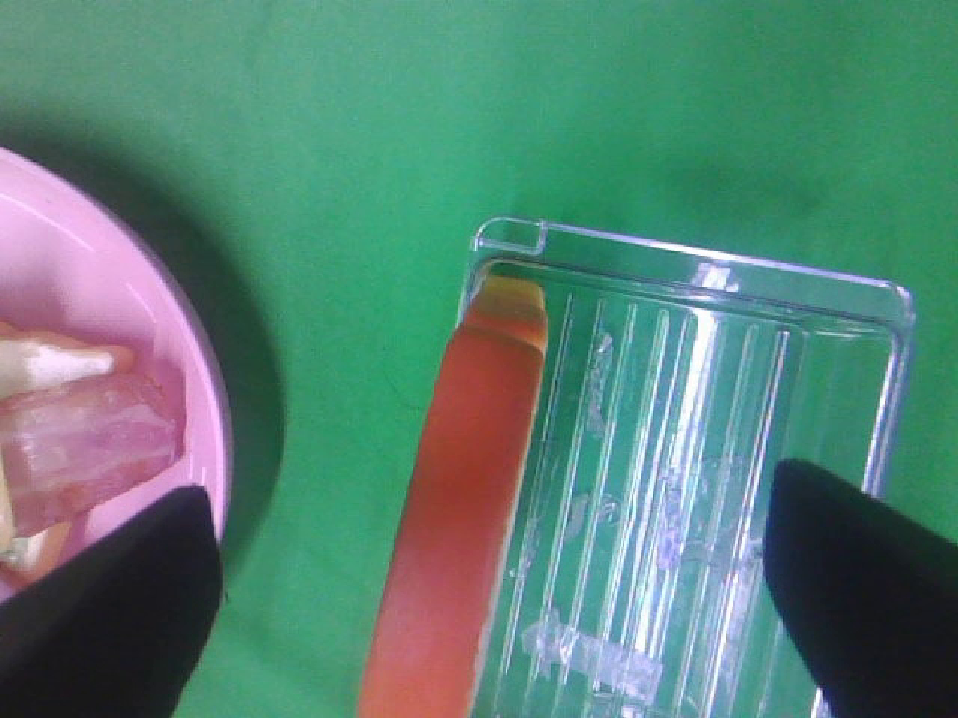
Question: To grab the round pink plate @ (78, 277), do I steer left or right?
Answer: Left

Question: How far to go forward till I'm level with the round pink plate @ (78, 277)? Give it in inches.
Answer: 5.9 in

